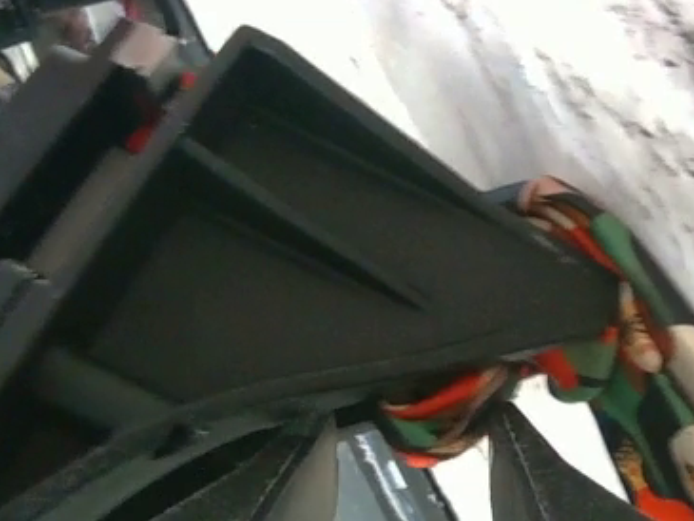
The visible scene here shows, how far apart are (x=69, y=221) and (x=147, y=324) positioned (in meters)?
0.02

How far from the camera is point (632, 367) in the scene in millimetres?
136

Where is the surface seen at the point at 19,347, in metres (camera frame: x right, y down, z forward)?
(-0.043, 0.012, 0.103)

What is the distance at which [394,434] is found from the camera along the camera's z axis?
0.442 ft

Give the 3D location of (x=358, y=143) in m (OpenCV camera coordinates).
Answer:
(0.002, -0.020, 0.133)

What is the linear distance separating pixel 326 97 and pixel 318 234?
24 mm

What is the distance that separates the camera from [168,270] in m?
0.12

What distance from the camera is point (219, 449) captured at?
5.70 inches

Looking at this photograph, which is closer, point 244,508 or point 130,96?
point 244,508

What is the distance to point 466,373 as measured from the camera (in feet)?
0.43

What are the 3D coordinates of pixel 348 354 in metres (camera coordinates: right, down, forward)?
(0.000, 0.015, 0.122)

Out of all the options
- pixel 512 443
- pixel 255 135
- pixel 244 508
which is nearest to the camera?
pixel 244 508

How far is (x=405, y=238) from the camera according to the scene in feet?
0.43

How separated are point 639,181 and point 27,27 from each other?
0.47 metres

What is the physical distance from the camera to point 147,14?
0.50m

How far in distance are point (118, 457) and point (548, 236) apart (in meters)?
0.08

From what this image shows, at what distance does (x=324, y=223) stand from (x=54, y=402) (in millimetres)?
50

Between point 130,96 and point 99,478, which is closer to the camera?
point 99,478

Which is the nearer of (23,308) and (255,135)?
(23,308)

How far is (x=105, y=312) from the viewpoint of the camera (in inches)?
4.64

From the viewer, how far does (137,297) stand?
0.12 m

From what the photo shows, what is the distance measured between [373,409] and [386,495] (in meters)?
0.31

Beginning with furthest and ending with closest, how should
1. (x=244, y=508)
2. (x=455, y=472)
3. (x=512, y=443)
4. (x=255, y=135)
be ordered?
(x=455, y=472), (x=255, y=135), (x=512, y=443), (x=244, y=508)
